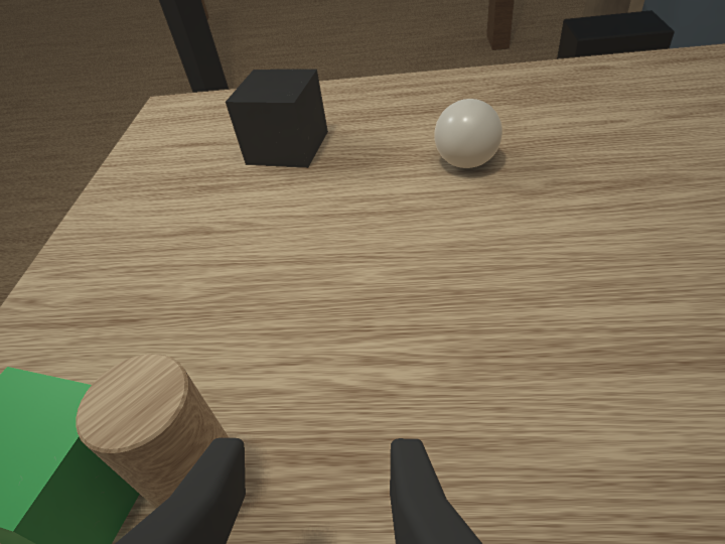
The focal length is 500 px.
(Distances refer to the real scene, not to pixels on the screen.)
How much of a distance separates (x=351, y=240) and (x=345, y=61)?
7.621 ft

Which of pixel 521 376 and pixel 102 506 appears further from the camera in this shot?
pixel 521 376

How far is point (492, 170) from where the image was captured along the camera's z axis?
32.5 cm

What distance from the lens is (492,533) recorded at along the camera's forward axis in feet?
0.57

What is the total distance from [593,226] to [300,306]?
0.17m

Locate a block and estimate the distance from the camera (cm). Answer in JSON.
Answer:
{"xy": [53, 467], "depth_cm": 15.8}

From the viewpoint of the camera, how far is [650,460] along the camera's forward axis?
0.611 ft

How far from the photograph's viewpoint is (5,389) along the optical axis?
18.2cm

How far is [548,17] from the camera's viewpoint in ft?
8.20

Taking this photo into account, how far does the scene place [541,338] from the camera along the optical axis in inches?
9.03

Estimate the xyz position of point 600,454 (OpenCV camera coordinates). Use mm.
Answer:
(91, 70, 190)

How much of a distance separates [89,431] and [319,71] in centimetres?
242.3

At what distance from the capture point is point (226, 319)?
0.26 meters

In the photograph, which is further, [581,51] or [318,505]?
[581,51]

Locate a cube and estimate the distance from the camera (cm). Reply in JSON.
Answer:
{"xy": [278, 117], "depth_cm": 32.7}

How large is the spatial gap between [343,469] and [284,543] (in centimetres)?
3.3

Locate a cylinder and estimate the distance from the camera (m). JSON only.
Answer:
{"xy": [147, 423], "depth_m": 0.147}

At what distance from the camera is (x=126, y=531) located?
189 millimetres

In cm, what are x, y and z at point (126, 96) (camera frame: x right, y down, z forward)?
(-113.7, -84.6, 239.2)

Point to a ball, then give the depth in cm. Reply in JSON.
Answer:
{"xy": [468, 133], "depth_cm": 29.9}
